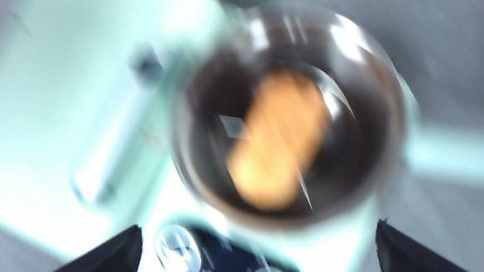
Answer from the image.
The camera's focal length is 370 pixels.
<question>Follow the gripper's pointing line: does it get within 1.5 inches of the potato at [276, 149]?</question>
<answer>Yes.</answer>
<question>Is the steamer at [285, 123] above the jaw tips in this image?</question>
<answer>Yes.</answer>
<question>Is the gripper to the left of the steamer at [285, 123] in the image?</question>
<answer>Yes.</answer>
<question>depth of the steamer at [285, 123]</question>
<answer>Roughly 9.7 inches.</answer>
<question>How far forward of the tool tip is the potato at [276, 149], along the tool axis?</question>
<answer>Roughly 4.8 inches.</answer>
